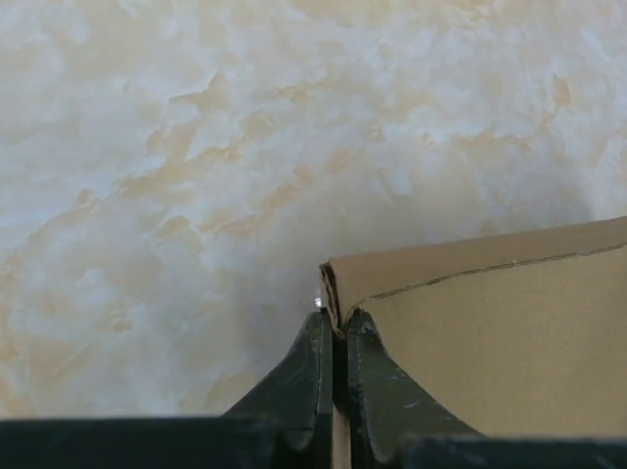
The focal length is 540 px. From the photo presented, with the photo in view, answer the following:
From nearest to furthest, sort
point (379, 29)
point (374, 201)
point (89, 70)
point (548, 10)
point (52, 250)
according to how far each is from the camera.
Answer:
1. point (52, 250)
2. point (89, 70)
3. point (374, 201)
4. point (379, 29)
5. point (548, 10)

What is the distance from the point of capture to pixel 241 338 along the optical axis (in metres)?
0.224

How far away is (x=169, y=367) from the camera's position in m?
0.213

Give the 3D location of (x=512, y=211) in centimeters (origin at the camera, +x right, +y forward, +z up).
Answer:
(10.9, 28.7, 1.3)

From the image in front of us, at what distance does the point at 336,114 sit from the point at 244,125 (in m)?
0.047

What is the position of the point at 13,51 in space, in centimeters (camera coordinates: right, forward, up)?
(-12.1, 22.3, 7.4)

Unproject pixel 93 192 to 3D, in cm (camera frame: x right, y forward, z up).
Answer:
(-8.8, 22.0, 1.7)

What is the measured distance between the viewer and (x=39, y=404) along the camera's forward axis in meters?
0.196

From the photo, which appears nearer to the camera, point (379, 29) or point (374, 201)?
point (374, 201)

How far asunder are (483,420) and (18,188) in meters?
0.204

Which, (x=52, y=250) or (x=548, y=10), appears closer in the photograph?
(x=52, y=250)

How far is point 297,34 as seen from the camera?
0.882 feet

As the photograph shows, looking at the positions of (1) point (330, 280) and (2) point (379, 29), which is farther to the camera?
(2) point (379, 29)

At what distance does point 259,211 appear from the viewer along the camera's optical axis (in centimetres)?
24.1

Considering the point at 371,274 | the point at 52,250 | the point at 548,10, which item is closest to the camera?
the point at 371,274

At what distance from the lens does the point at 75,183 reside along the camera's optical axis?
21.9 cm

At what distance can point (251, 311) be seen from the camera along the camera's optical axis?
0.229 metres

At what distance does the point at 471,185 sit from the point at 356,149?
0.067 meters

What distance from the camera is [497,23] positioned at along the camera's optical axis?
1.039ft

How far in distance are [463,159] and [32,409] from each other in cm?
22.8

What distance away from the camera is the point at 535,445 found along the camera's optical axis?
0.032m

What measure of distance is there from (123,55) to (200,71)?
33 mm

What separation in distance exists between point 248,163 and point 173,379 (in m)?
0.099
